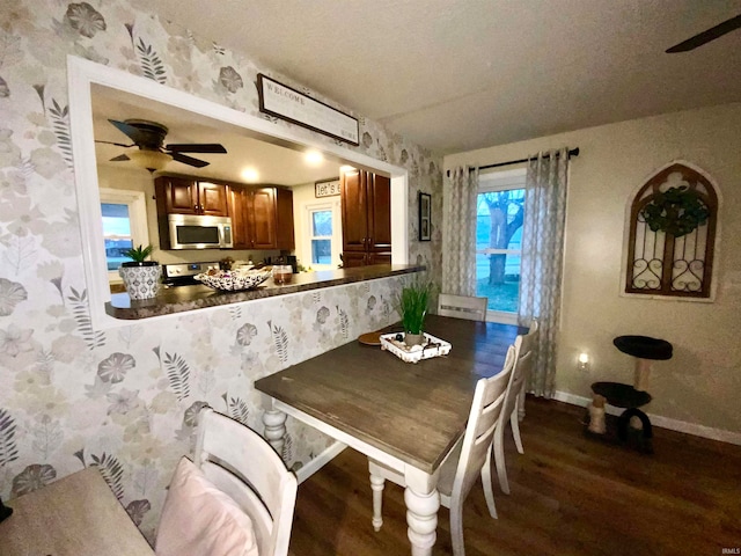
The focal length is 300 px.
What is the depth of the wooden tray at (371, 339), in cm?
193.4
